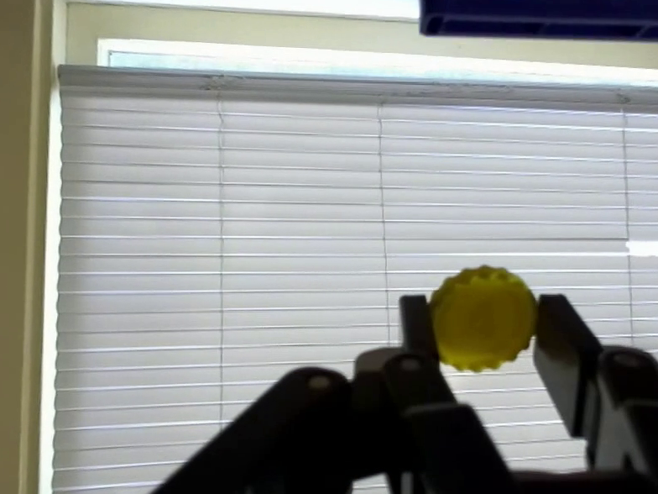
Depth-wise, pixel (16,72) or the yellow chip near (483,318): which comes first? Going with the yellow chip near (483,318).
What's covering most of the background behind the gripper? It's a set of white horizontal window blinds.
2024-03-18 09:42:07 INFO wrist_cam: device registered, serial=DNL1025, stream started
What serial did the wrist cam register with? The wrist cam registered with serial DNL1025.
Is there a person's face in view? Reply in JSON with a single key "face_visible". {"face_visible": false}
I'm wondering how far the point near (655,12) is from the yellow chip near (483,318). Best guess: 12.9 centimetres.
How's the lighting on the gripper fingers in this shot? Backlit, so they're very dark
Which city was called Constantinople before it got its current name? Istanbul
